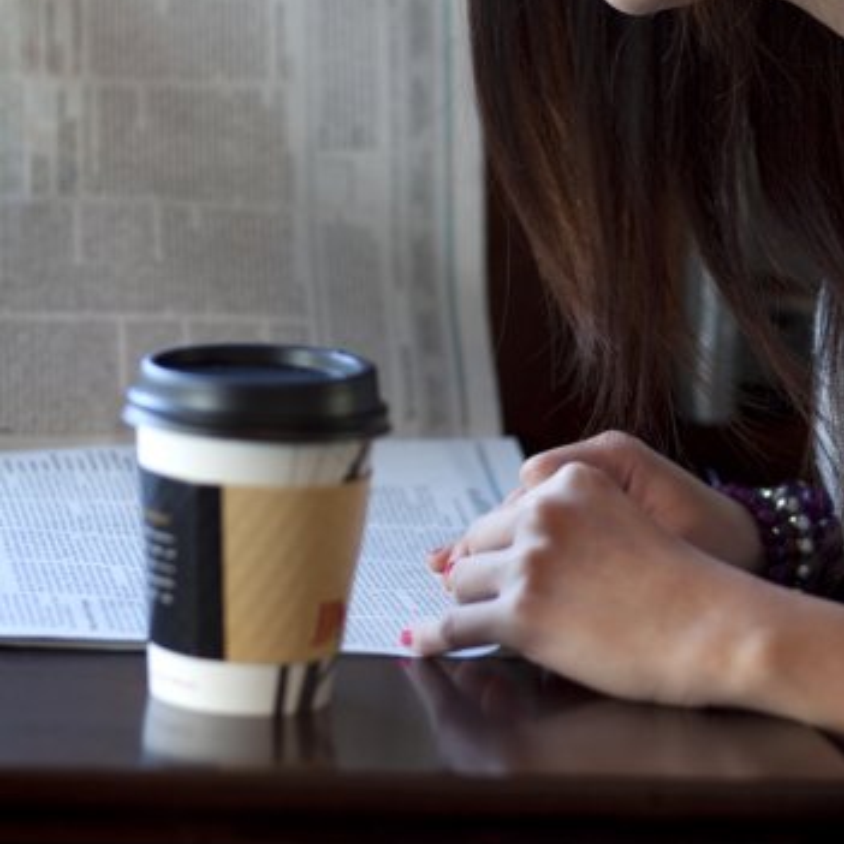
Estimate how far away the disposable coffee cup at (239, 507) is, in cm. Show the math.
Opposite edges: (256, 343), (256, 718)
Actual size ≈ 12.7 cm
Apparent size = 718 − 343 = 375 px
Focal length ≈ 3950 px
Distance = focal length × actual size / apparent size = 3950 × 12.7 / 375 = 133.8 cm
